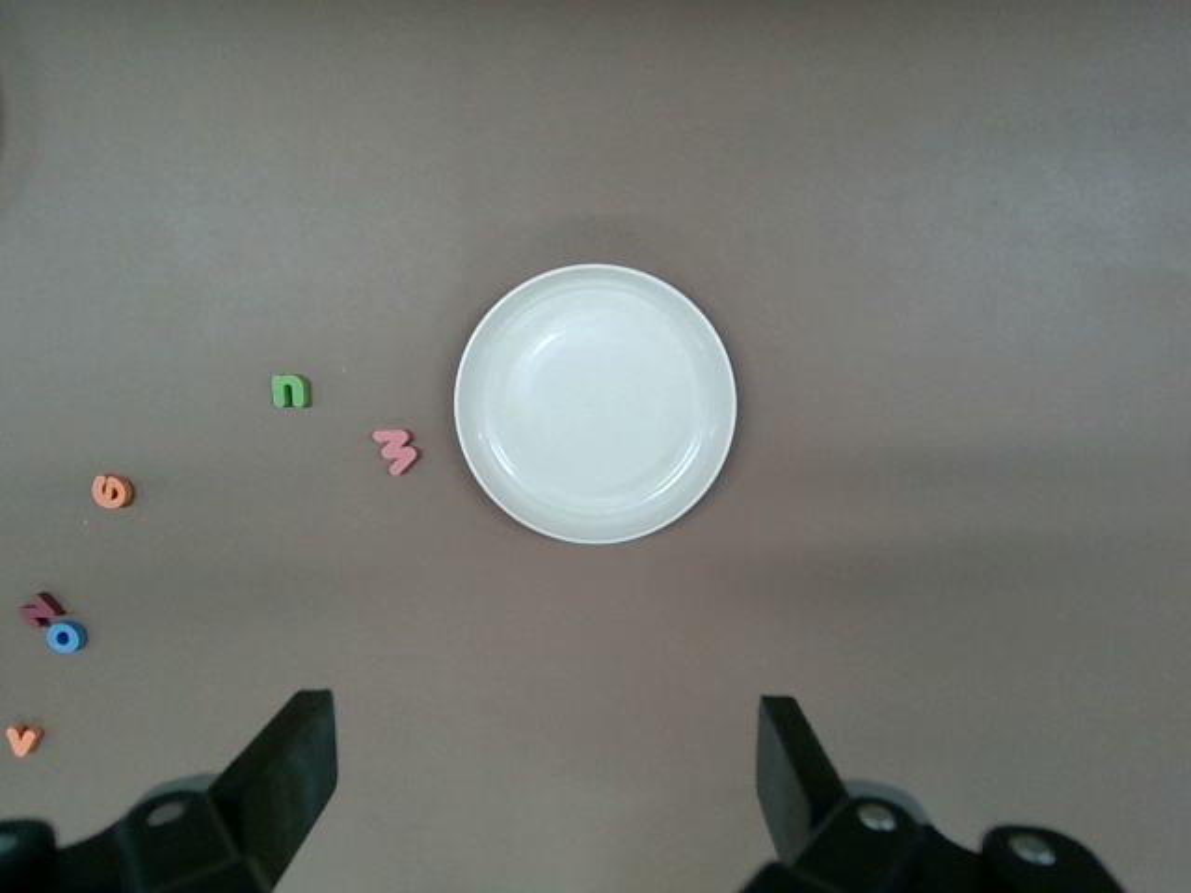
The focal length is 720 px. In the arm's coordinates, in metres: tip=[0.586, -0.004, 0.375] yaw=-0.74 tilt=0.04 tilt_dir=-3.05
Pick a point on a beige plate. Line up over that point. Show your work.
Beige plate: pixel (596, 402)
Spot straight below the gripper: (595, 455)
Gap right in the picture ≈ 0.002 m
Gap up in the picture ≈ 0.040 m
Picture right, in the arm's axes = (cos(yaw), sin(yaw)) = (cos(-0.74), sin(-0.74)) = (0.738, -0.674)
Picture up, in the arm's axes = (-sin(yaw), cos(yaw)) = (0.674, 0.738)
Move = gap right * picture right + gap up * picture up = 0.002 * (0.738, -0.674) + 0.040 * (0.674, 0.738) = (0.028, 0.028) m
Goal = tip + move = (0.586, -0.004) + (0.028, 0.028) = (0.614, 0.024) m
Distance to move = sqrt(0.028^2 + 0.028^2) = 0.040 m
Already lined up (within 0.02 m)? 0.040 >= 0.02, so no
